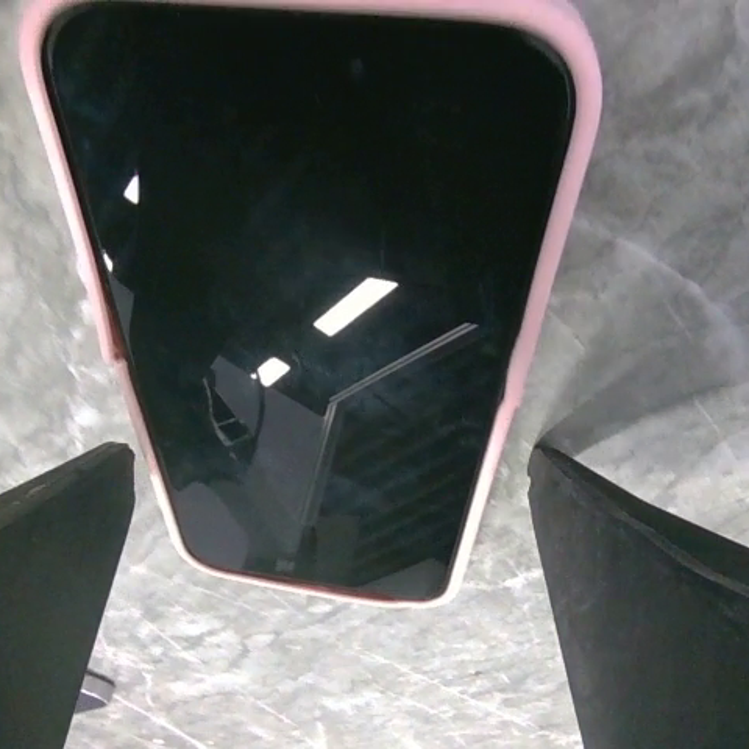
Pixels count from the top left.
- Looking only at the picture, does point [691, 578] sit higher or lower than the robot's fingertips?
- Lower.
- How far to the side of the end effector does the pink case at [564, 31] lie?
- Right 3.1 cm.
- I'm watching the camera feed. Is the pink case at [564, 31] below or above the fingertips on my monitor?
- Above.
